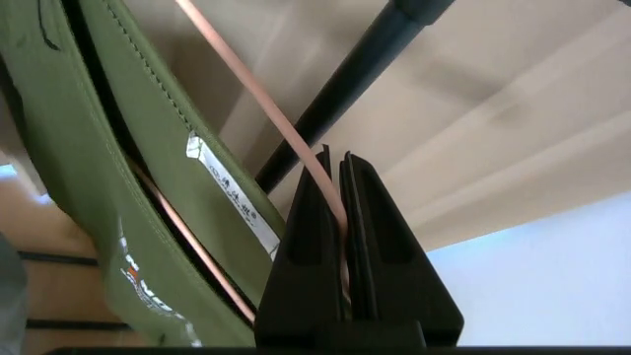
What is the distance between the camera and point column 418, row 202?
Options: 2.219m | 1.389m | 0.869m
0.869m
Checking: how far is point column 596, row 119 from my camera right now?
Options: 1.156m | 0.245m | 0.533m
0.533m
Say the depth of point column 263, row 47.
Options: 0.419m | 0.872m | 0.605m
0.419m
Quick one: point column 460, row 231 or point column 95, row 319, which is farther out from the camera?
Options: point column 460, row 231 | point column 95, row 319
point column 460, row 231
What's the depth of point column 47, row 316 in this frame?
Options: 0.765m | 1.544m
0.765m
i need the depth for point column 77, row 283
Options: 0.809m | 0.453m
0.809m
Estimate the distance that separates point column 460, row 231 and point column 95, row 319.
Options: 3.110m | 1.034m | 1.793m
1.034m
